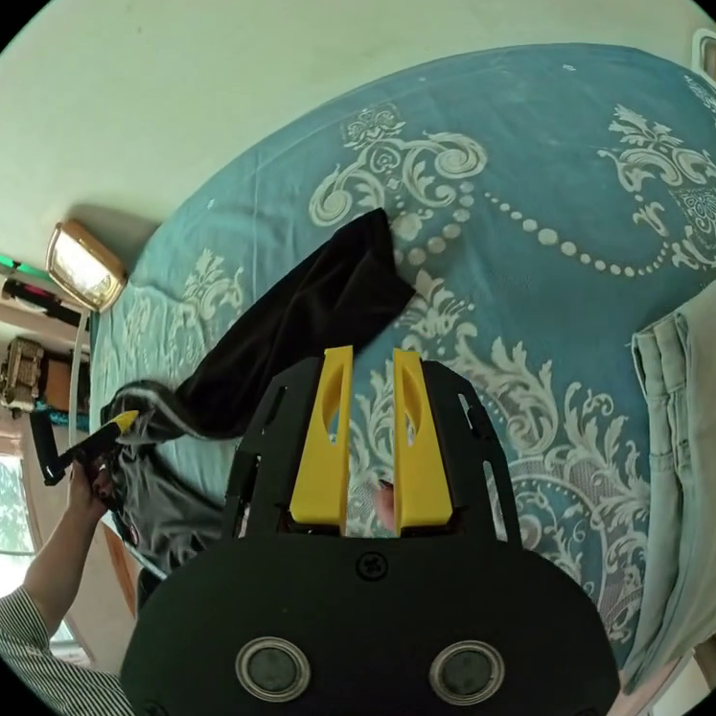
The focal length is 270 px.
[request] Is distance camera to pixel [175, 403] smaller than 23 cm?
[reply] no
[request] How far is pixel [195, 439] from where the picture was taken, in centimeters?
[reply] I'd estimate 40.5 cm.
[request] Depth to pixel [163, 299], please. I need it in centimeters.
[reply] I'd estimate 56.1 cm.
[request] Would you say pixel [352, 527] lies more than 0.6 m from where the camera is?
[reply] no
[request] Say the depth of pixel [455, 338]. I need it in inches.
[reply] 9.6 in.
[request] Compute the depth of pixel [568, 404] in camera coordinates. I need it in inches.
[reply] 7.4 in, roughly.
